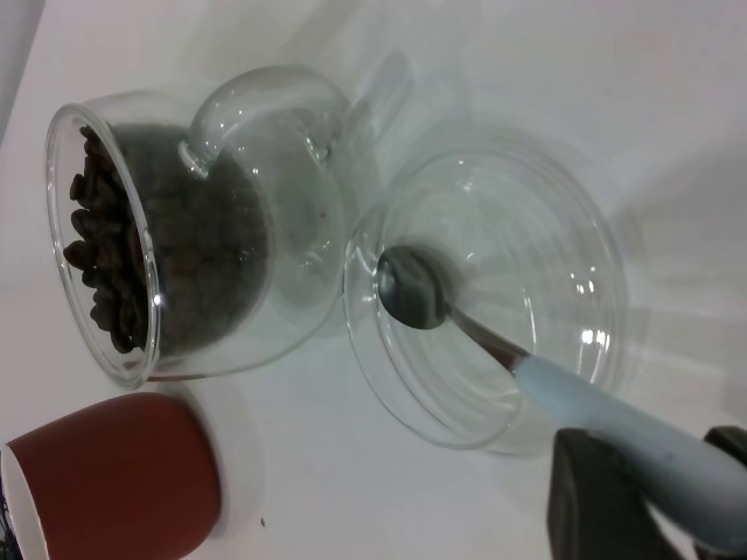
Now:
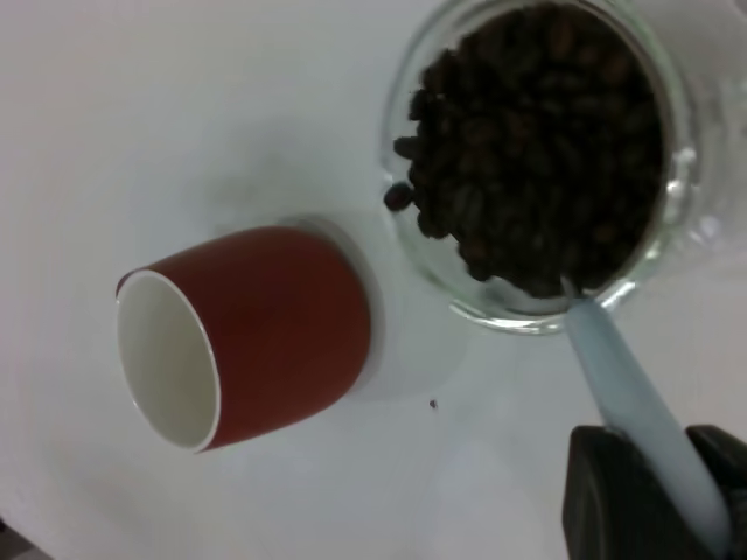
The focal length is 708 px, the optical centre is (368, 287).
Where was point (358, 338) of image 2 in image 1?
[193, 470]
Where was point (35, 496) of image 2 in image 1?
out of view
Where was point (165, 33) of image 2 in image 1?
hidden
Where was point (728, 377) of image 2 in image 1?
[385, 419]
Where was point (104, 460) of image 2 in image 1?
out of view
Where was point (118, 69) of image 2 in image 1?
[61, 301]
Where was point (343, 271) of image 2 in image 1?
[177, 413]
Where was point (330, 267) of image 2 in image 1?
[163, 412]
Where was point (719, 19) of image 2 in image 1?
[289, 140]
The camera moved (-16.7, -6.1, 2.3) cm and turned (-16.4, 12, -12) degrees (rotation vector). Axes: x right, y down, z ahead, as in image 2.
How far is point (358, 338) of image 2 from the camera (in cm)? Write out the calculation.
Match in image 1: (193, 470)
Lens distortion: small
Without the rotation = (193, 470) rotated by (16.4, -12, 12) degrees = (16, 212)
Disparity in x = 16 − 358 = -342 px
Pixels from centre = 16 − 368 = -352 px
Depth = (focal length × move right − pixels from centre × move ahead) ÷ disparity = (708 × (-16.7) − (-352) × 2.3) ÷ (-342) = (-11823.6 − (-809.6)) ÷ (-342) = -11014 ÷ (-342) = 32.2 cm
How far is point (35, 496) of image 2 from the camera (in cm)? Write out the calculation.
Match in image 1: out of view, so can't triangulate
Depth ≈ 71.8 cm
